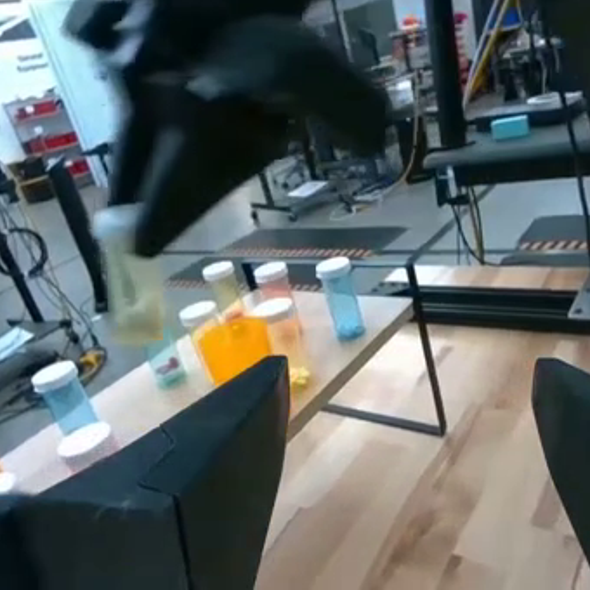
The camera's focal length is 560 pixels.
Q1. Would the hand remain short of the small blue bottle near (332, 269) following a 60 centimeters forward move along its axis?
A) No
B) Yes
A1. A

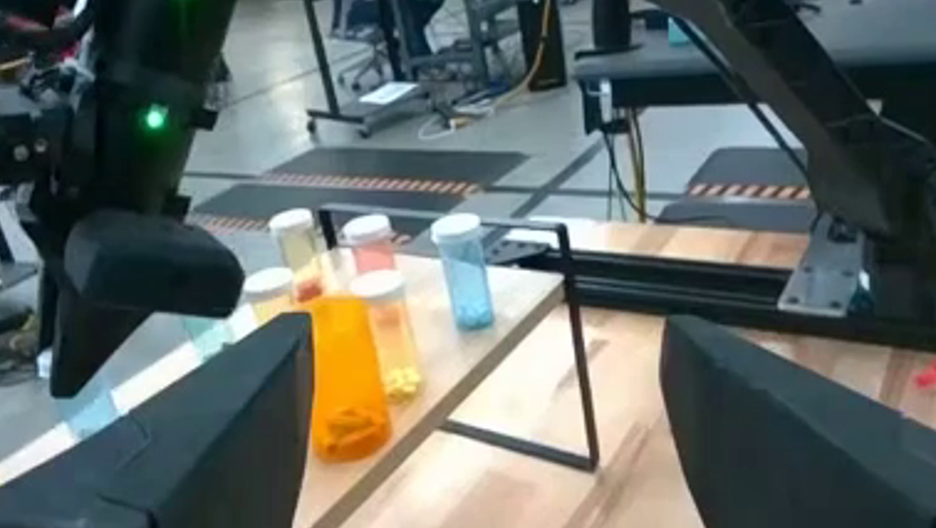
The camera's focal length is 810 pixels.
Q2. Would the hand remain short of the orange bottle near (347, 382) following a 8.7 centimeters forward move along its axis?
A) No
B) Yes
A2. B

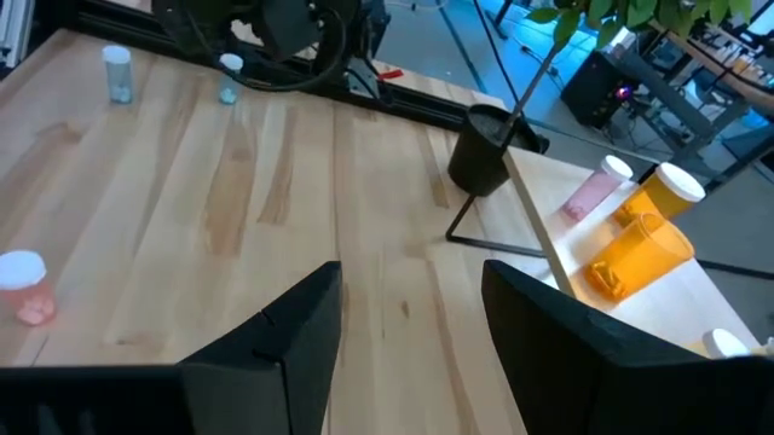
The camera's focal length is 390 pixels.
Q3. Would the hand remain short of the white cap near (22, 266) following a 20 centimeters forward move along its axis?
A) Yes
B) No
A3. B

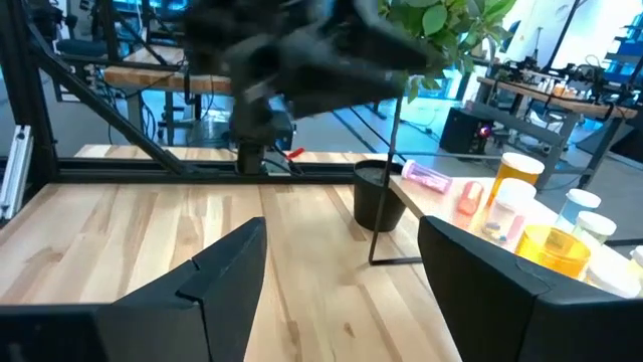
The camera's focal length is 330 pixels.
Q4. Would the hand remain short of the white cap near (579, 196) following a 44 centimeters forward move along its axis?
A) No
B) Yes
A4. A

